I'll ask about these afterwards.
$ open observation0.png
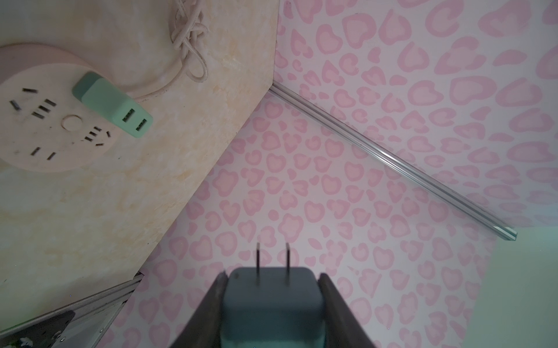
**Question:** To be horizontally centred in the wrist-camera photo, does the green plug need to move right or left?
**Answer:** right

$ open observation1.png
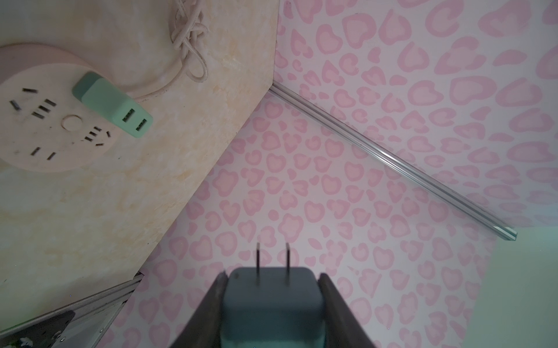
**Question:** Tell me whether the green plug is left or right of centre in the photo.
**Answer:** left

